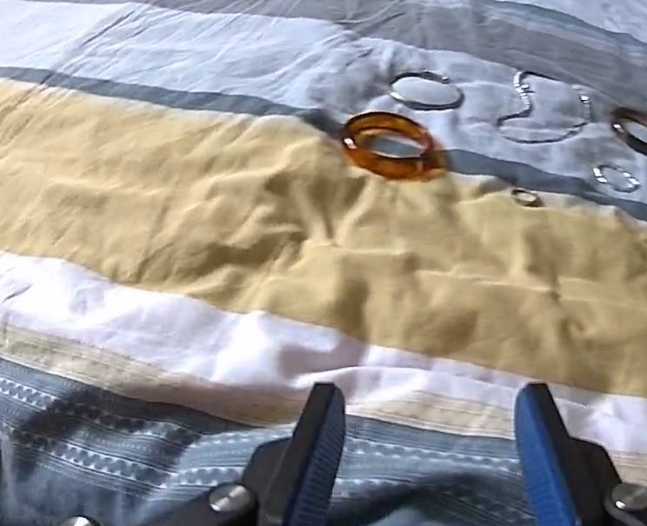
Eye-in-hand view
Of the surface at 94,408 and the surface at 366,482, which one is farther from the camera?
The farther one is the surface at 94,408.
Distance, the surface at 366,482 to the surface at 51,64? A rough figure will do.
About 50 cm apart.
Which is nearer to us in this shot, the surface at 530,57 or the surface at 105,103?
Looks like the surface at 105,103.
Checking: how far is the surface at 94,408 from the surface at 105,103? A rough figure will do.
About 29 cm apart.
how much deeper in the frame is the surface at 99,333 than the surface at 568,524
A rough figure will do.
Approximately 20 cm.
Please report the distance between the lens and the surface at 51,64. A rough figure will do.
Approximately 48 cm.
